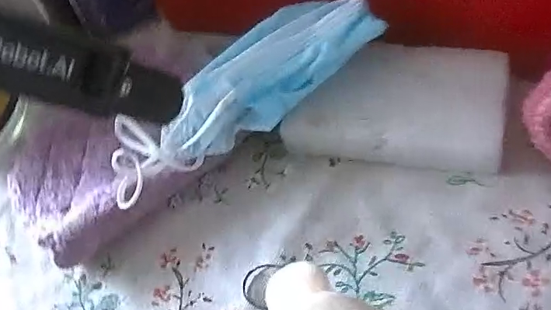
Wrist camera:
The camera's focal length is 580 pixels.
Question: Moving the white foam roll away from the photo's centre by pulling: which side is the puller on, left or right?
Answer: right

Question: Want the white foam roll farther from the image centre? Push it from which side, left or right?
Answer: left

